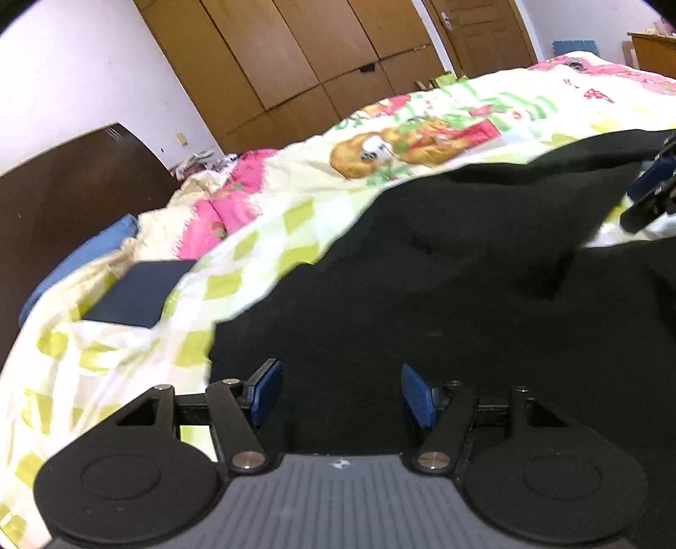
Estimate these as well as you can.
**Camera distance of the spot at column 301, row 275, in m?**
0.277 m

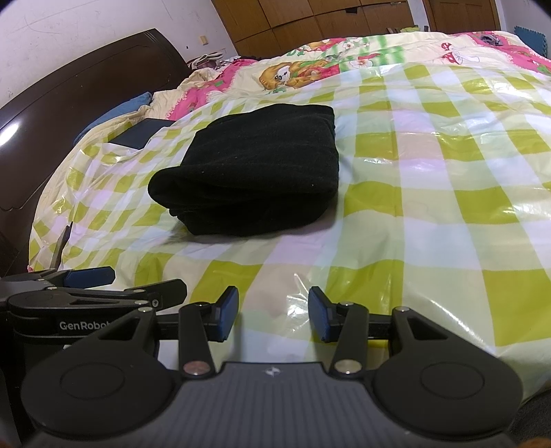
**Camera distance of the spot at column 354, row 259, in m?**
0.172 m

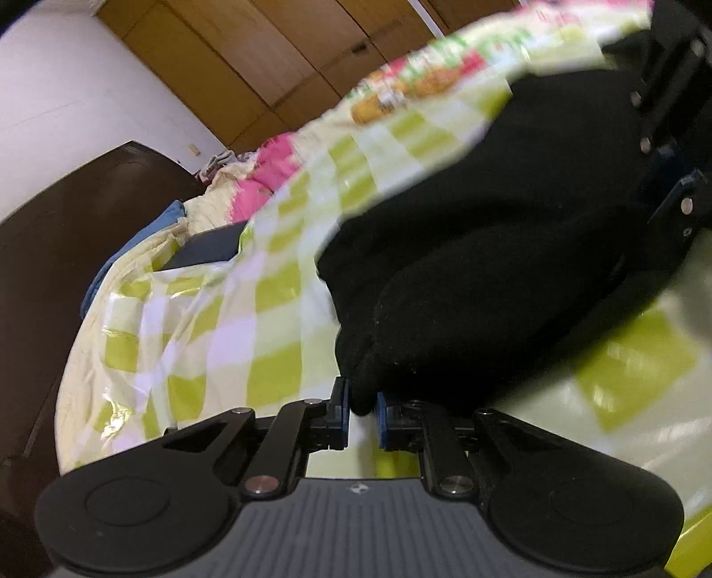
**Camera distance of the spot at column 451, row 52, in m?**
0.751 m

